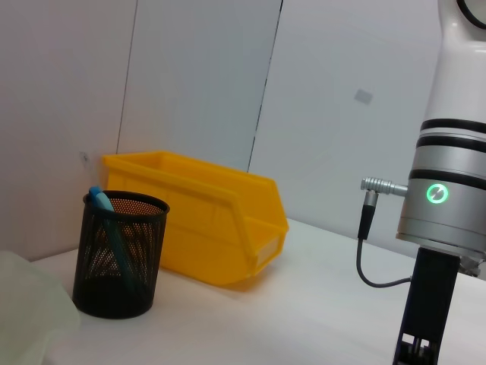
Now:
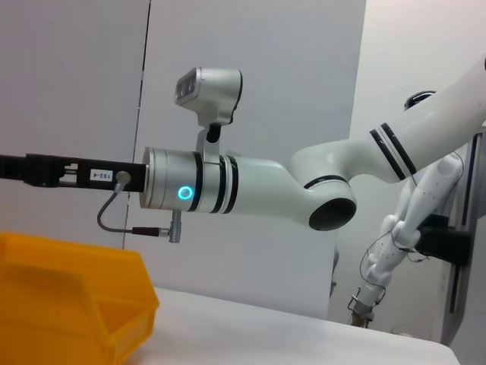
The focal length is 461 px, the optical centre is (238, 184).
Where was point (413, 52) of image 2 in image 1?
out of view
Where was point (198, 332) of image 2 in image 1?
[317, 258]
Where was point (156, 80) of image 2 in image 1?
[294, 15]
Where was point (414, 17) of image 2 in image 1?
out of view
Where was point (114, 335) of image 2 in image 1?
[257, 248]
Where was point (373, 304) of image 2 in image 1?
[481, 260]
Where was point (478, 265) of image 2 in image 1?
out of view
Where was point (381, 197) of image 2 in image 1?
out of view
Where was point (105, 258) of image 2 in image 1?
[245, 182]
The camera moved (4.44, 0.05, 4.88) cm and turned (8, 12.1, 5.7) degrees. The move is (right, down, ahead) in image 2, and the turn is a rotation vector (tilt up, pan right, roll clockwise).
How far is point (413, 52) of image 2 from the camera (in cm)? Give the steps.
Same point in image 1: out of view, so can't triangulate
Depth: about 239.0 cm
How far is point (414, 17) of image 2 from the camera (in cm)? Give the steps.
Same point in image 1: out of view, so can't triangulate
Depth: about 238.5 cm
